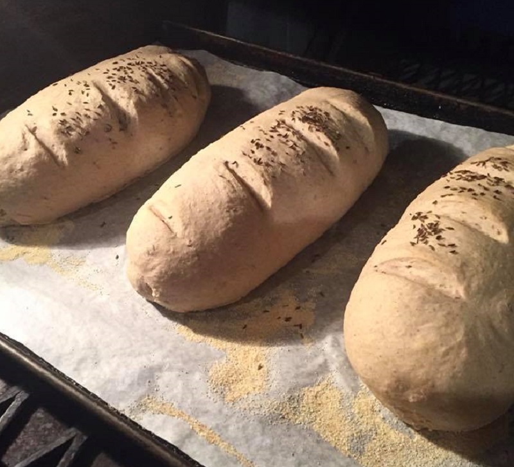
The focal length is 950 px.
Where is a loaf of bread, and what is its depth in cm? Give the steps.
Pixel: (254, 200)
Edge pixels: (136, 288), (375, 109)
Span in the image = sqrt((375 - 136)**2 + (288 - 109)**2) = 299 px
True span ~ 23.2 cm
Depth = focal length * true span / span in the image = 950 * 23.2 / 299 = 73.7 cm
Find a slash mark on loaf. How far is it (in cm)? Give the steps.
Pixel: (246, 187)
Edge pixels: (223, 162), (266, 209)
Span in the image = sqrt((266 - 223)**2 + (209 - 162)**2) = 64 px
True span ~ 4.9 cm
Depth = focal length * true span / span in the image = 950 * 4.9 / 64 = 72.7 cm
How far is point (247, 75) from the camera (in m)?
0.936
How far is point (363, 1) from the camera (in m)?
0.863
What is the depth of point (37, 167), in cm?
78.0
